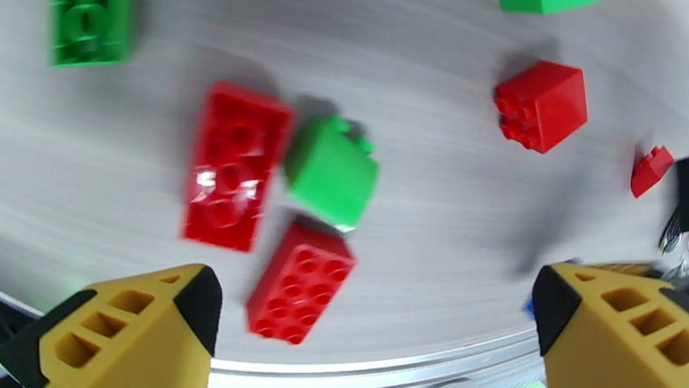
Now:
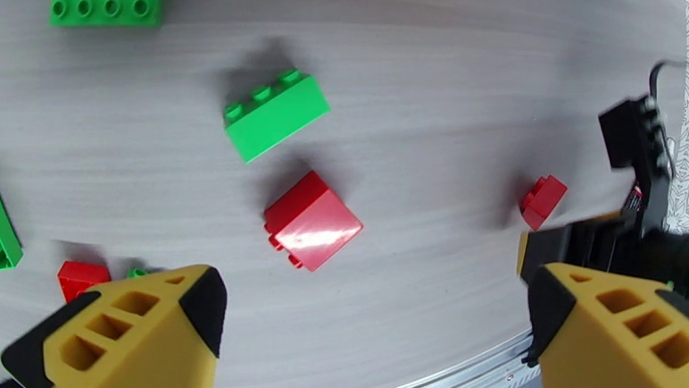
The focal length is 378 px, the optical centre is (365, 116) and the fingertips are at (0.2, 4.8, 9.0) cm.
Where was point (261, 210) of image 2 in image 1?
[493, 85]
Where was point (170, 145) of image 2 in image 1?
out of view
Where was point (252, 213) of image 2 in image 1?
[487, 84]
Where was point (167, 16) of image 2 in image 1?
out of view
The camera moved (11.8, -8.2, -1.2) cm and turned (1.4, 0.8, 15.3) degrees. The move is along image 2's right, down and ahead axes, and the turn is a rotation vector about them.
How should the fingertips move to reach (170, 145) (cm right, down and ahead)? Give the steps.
Match in image 1: out of view, so can't triangulate
Estimated depth: about 17.6 cm
Right of the camera: about -10.2 cm
Down from the camera: about 1.5 cm
Offset = (right, down, depth) - fingertips = (-10.2, 1.5, 17.6) - (0.2, 4.8, 9.0) = (-10.4, -3.3, 8.6) cm
Would closing now pinch that exact spot? no
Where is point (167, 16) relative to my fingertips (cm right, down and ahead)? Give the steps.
Match in image 1: out of view, so can't triangulate
Estimated depth: about 16.7 cm
Right of the camera: about -10.2 cm
Down from the camera: about -5.1 cm
Offset = (right, down, depth) - fingertips = (-10.2, -5.1, 16.7) - (0.2, 4.8, 9.0) = (-10.4, -9.9, 7.7) cm
Would closing now pinch that exact spot? no
